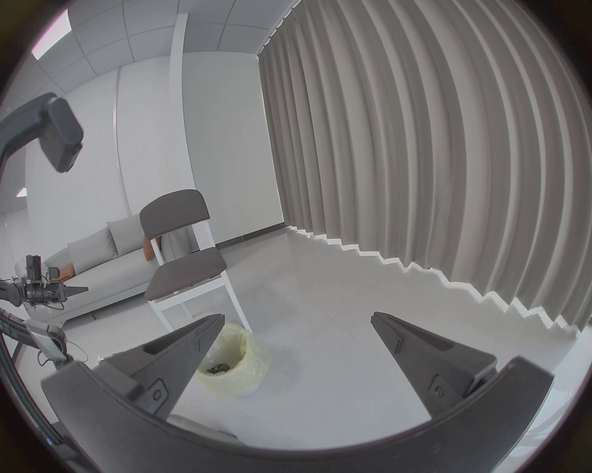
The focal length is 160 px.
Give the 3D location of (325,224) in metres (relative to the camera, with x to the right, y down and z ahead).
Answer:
(0.326, -0.142, 1.720)

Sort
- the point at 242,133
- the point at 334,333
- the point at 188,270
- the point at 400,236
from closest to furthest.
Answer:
the point at 188,270 → the point at 334,333 → the point at 400,236 → the point at 242,133

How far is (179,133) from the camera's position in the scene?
1102mm

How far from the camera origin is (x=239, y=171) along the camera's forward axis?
204.3 centimetres

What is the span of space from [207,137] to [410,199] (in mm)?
2321

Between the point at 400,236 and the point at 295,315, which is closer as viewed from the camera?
the point at 295,315

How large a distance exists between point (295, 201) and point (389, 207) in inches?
50.07

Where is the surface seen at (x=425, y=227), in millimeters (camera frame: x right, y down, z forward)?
(866, -62, 884)

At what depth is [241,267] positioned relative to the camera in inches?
58.95

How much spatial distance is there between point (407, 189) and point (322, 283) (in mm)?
843

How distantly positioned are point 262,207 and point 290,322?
6.002 ft

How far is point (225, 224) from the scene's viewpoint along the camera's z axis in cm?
207.9

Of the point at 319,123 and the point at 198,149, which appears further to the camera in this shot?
the point at 198,149

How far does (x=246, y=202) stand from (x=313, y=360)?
2053mm

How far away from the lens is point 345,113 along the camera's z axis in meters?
1.041

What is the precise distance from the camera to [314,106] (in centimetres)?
127.2

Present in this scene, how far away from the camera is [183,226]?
2.620 ft

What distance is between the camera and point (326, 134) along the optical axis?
4.427 feet

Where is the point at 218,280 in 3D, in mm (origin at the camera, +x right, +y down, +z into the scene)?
(-337, 188, 645)

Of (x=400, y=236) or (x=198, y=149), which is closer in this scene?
(x=400, y=236)

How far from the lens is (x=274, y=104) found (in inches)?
68.75

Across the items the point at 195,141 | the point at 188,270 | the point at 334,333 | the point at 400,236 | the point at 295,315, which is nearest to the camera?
the point at 188,270

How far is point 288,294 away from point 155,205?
98.0 centimetres
